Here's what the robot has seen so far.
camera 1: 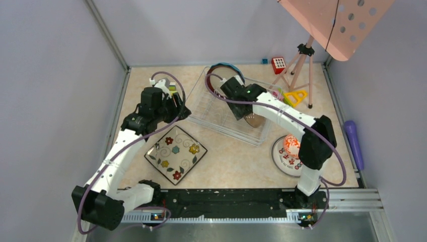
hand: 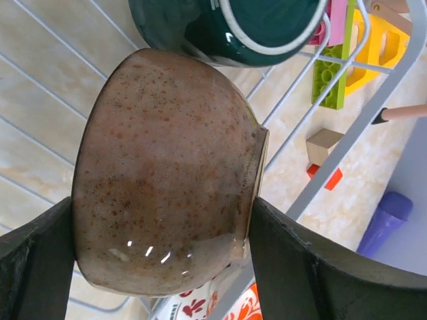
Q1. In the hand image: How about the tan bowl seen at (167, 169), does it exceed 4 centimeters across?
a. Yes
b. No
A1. a. Yes

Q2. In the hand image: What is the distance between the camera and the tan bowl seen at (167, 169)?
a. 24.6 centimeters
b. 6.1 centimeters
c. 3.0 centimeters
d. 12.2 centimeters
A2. d. 12.2 centimeters

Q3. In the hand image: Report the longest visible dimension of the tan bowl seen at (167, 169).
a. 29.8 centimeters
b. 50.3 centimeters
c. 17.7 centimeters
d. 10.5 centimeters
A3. d. 10.5 centimeters

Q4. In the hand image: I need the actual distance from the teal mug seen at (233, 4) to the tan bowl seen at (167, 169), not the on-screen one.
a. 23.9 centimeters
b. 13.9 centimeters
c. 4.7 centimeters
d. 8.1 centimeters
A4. d. 8.1 centimeters

